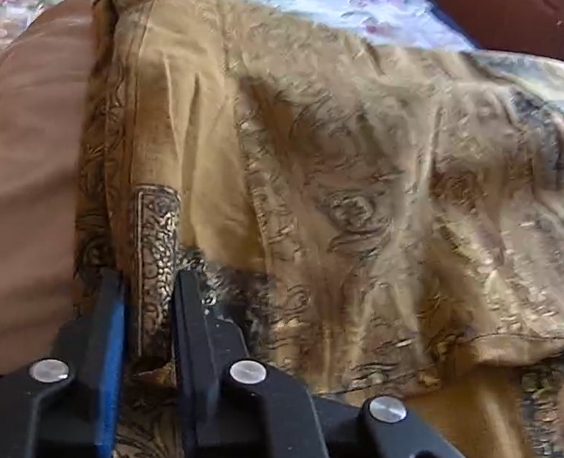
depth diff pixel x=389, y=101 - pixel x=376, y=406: 12.6 centimetres.
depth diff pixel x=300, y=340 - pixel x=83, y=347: 5.6 centimetres.
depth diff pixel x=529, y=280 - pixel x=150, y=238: 8.0 centimetres.
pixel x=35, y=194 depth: 14.8 centimetres.
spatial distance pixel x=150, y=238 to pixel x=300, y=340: 5.7 centimetres.
